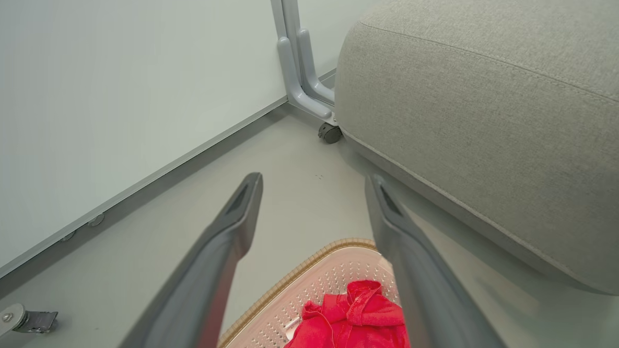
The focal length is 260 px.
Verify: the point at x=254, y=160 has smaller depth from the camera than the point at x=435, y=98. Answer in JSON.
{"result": false}

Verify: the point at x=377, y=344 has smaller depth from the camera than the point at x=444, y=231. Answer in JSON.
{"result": true}

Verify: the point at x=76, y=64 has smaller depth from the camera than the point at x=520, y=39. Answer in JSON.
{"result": false}

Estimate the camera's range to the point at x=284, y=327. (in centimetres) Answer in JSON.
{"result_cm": 36.9}

